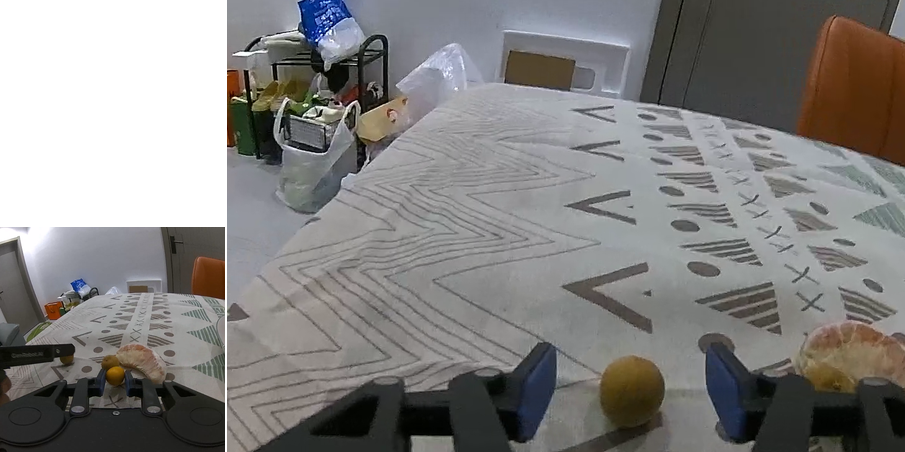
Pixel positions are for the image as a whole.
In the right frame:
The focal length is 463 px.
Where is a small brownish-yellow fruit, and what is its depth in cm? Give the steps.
Pixel: (632, 392)
Edge pixels: (599, 392), (665, 392)
Apparent size = 665 - 599 = 66 px
True size ≈ 2.4 cm
Depth = focal length · true size / apparent size = 463 · 2.4 / 66 = 16.8 cm
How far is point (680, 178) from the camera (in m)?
0.35
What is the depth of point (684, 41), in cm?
153.3
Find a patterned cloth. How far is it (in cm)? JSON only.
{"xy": [514, 233], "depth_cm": 25.0}
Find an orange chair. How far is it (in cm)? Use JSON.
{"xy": [893, 102], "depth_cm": 74.1}
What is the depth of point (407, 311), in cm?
18.8
